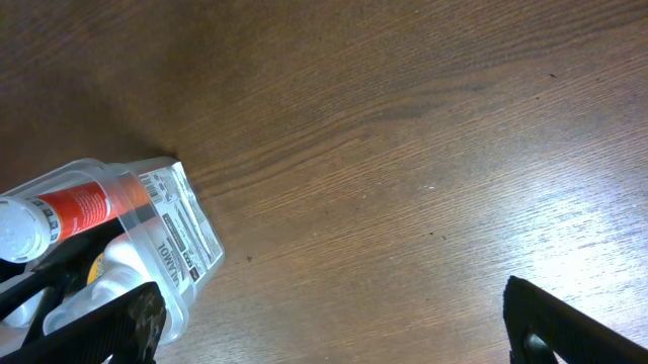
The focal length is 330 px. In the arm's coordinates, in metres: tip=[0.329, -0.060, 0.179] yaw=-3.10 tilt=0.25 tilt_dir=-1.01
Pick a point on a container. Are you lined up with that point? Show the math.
Container: at (117, 177)
Where the gripper would land: (350, 175)
Offset right in the picture ≈ -0.152 m
Offset up in the picture ≈ 0.011 m
Picture right, in the arm's axes = (cos(yaw), sin(yaw)) = (cos(-3.10), sin(-3.10)) = (-0.999, -0.042)
Picture up, in the arm's axes = (-sin(yaw), cos(yaw)) = (0.042, -0.999)
Move = offset right · picture right + offset up · picture up = -0.152 · (-0.999, -0.042) + 0.011 · (0.042, -0.999) = (0.152, -0.005) m
Goal = tip + move = (0.329, -0.060) + (0.152, -0.005) = (0.481, -0.065) m
Distance to move = √(0.152² + (-0.005)²) = 0.152 m
Lined up (within 0.02 m)? 0.152 ≥ 0.02, so no
